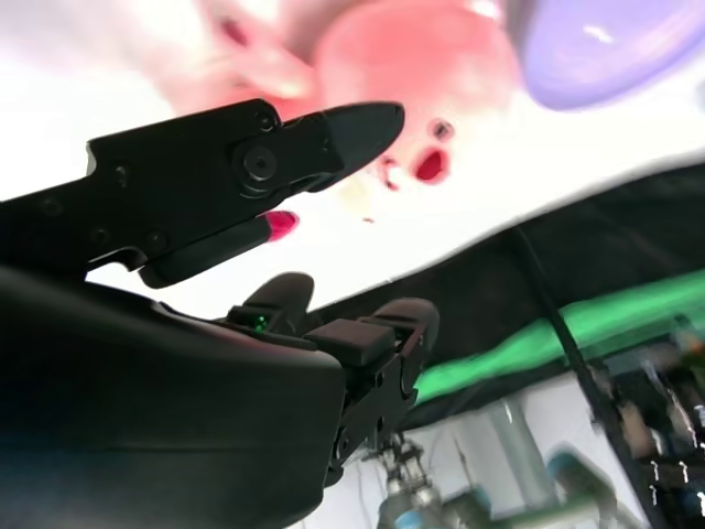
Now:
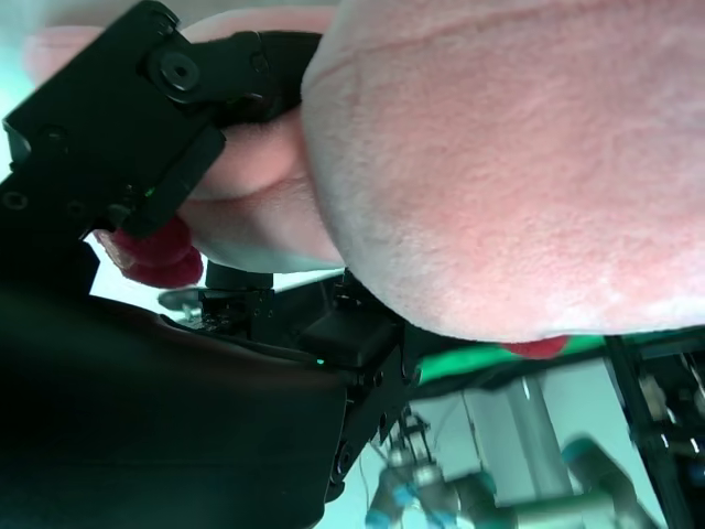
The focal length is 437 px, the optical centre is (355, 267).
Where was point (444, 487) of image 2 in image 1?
[442, 508]
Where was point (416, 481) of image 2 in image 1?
[415, 504]
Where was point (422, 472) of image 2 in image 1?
[420, 493]
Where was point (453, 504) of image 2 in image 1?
[452, 521]
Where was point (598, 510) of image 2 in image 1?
[585, 515]
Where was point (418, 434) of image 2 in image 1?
[413, 460]
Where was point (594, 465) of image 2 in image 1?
[576, 473]
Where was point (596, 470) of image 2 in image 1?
[578, 476]
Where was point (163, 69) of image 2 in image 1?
moved
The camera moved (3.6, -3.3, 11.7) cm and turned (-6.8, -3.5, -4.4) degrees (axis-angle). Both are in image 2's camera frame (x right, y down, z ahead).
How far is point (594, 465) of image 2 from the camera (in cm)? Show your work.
Match in image 1: (576, 473)
Lens distortion: small
Corrected for the turn = (576, 473) rotated by (6.8, 3.5, 4.4) degrees = (584, 435)
Disparity in y = 435 - 465 = -30 px
Pixels from centre = 435 - 267 = 168 px
Depth = (focal length * move down - pixels from centre * move ahead) / disparity = (437 * (-3.3) - 168 * 11.7) / (-30) = (-1442.1 - 1965.6) / (-30) = -3407.7 / (-30) = 113.6 cm
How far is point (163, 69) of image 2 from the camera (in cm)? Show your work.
Match in image 1: it moved, so can't triangulate
Depth by eye ≈ 6.6 cm
